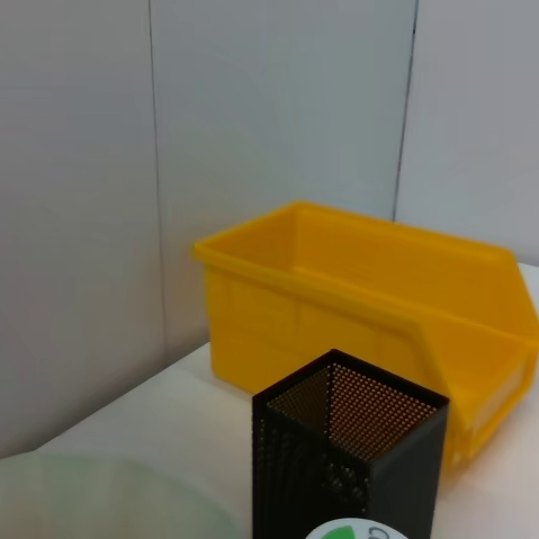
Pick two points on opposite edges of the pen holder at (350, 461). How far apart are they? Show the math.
Physical size ~ 9.5 cm
Edges: (252, 445), (442, 445)
Apparent size = 442 - 252 = 190 px
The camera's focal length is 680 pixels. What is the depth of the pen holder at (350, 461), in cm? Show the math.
Distance = focal length * physical size / apparent size = 680 * 9.5 / 190 = 34.0 cm
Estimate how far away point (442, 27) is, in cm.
74.5
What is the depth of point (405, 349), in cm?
41.6
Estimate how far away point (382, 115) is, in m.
0.770
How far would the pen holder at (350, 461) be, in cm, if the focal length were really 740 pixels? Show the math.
Distance = focal length * physical size / apparent size = 740 * 9.5 / 190 = 37.0 cm
